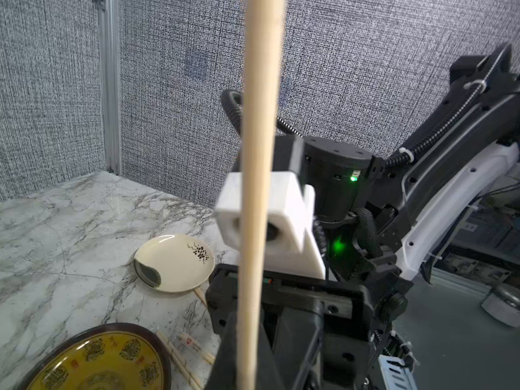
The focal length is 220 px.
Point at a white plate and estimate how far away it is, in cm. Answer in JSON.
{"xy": [176, 257], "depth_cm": 43.5}
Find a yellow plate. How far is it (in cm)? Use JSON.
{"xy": [116, 356], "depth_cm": 26.8}
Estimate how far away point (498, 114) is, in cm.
22.3
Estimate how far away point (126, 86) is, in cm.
66.1
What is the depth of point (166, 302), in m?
0.351
